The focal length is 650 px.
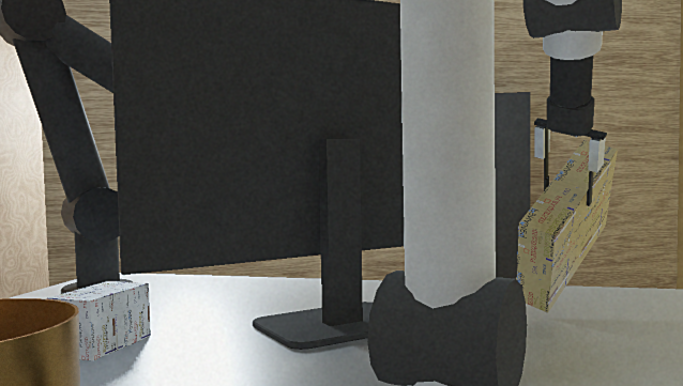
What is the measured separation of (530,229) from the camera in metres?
0.917

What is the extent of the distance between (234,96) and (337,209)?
213 millimetres

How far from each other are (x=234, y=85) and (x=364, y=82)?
0.205 metres

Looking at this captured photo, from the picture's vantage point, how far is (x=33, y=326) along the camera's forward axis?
673 millimetres

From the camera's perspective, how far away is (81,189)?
1.123 metres

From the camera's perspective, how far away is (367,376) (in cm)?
75.0

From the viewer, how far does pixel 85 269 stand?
113.8 centimetres

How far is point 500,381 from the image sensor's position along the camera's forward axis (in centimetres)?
47.4

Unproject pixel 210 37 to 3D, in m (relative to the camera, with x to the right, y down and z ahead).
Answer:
(-0.172, -0.204, 0.867)

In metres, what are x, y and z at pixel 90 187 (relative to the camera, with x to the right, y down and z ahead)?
(-0.428, -0.009, 1.128)

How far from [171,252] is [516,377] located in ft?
1.632

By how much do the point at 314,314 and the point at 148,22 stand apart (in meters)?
0.486

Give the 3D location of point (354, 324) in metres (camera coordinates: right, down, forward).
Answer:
(0.020, 0.192, 0.949)

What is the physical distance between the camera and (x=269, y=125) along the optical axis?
91.2cm

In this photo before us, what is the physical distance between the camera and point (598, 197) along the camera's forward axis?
1.023 meters

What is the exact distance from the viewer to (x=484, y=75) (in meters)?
0.489
